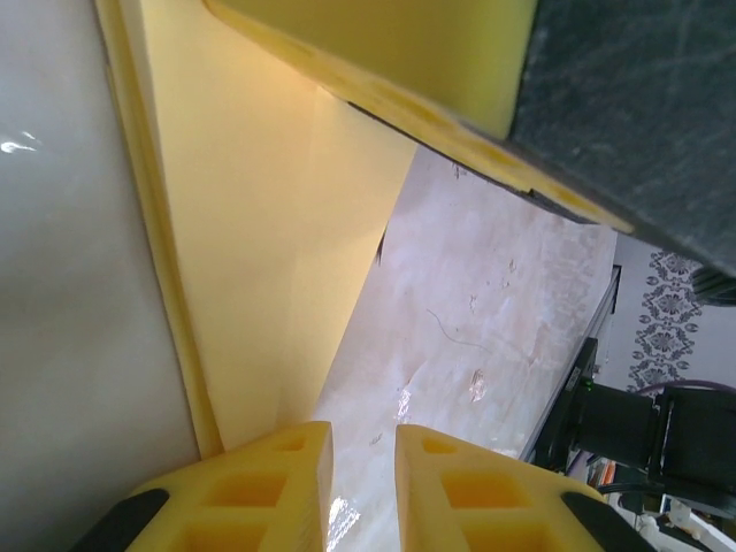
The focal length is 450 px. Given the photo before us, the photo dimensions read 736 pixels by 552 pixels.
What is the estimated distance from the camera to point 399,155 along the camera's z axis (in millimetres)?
110

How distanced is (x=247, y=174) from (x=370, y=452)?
0.087 meters

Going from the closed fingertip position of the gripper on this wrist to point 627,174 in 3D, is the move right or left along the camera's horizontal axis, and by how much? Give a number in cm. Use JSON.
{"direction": "right", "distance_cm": 2.2}

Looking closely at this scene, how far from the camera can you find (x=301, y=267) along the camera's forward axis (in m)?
0.089

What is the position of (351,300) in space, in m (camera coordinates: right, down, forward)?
(-0.002, 0.005, 0.105)

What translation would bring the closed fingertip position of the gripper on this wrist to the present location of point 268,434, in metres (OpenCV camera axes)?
(-0.019, -0.004, -0.005)

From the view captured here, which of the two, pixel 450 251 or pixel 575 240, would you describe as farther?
pixel 575 240

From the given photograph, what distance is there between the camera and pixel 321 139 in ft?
0.285

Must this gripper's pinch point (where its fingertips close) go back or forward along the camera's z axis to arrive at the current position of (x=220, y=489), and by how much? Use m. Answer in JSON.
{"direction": "back", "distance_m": 0.026}

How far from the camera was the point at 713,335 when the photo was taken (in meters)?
0.615

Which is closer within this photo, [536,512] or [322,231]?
[536,512]

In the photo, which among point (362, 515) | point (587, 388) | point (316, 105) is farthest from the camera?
point (587, 388)

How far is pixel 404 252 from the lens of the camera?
0.124 metres

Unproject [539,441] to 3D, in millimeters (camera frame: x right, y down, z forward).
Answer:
(136, 123, 342)

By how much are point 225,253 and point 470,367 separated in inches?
5.35

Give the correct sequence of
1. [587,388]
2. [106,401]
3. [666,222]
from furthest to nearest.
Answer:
[587,388] > [106,401] > [666,222]

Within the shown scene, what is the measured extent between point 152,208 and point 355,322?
0.058m

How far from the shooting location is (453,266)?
0.152 metres

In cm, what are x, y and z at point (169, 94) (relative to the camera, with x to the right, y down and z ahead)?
(-2.6, -2.5, 6.1)

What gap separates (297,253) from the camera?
8.7 centimetres

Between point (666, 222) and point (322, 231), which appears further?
point (322, 231)

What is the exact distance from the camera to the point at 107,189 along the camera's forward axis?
2.26 inches

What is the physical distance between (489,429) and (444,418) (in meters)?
0.068

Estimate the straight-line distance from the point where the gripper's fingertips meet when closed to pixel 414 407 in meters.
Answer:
0.055

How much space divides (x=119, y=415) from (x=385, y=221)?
0.232ft

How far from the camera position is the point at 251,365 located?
82mm
